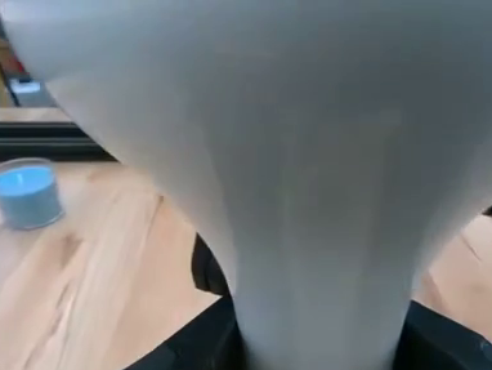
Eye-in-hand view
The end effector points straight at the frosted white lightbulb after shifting 0.012 meters right and 0.056 meters up.
